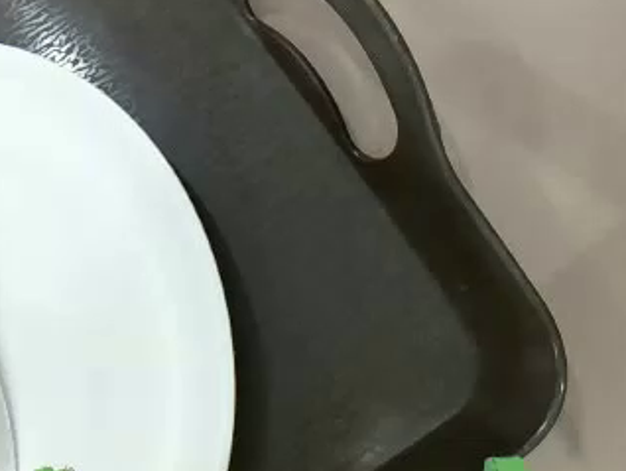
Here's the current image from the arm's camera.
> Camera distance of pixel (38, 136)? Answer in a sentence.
Pixel (38, 136) lies at roughly 0.23 m from the camera.
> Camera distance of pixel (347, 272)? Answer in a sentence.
Pixel (347, 272) lies at roughly 0.24 m from the camera.
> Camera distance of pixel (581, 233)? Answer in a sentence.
Pixel (581, 233) lies at roughly 0.24 m from the camera.
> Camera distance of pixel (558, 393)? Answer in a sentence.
Pixel (558, 393) lies at roughly 0.20 m from the camera.
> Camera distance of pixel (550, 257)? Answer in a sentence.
Pixel (550, 257) lies at roughly 0.24 m from the camera.
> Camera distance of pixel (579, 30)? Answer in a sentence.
Pixel (579, 30) lies at roughly 0.25 m from the camera.
